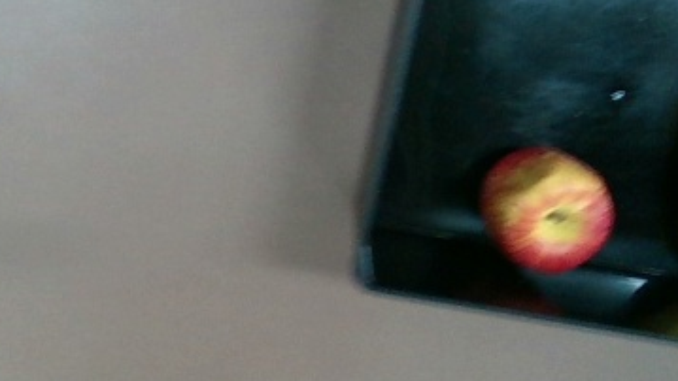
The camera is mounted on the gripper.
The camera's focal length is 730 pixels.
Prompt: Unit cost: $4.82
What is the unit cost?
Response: $4.82

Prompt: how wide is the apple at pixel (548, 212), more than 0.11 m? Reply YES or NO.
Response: NO

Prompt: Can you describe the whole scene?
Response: A black tray with raised edges sits on a plain greyish-brown surface and runs off the right side of the view. A red and yellow apple lies inside it, and the rest of the surface to the left is empty. The image is a little blurry.

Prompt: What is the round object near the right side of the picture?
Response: It is a red and yellow apple.

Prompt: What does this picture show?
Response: It shows a red and yellow apple in a black tray on a plain greyish-brown surface.

